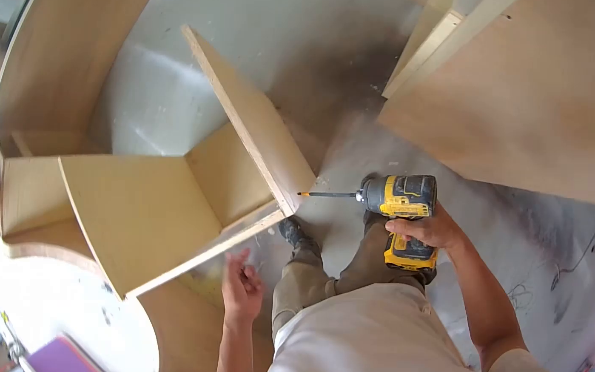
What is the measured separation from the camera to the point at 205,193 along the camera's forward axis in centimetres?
131.1

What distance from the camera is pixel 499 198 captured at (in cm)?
122.9

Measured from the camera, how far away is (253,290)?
1.615ft

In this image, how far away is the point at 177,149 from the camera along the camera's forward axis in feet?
4.721

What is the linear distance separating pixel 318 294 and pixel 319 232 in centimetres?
75.9

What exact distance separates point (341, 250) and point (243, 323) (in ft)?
3.374

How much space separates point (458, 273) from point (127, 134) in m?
1.813

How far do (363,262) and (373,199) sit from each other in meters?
0.334

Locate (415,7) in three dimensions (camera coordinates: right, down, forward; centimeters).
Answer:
(73.8, -109.8, 121.4)

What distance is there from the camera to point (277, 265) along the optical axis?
4.390 ft

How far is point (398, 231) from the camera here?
39.2 cm

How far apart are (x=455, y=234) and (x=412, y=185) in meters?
0.122

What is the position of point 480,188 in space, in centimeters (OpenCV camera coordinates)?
(103.2, 1.5, 121.4)

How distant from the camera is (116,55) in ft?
4.566

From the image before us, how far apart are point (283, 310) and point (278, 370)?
0.866 feet

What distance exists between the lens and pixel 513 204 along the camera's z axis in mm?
1205

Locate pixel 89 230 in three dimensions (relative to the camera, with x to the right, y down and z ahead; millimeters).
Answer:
(-588, 129, 562)

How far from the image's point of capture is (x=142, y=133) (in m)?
1.417
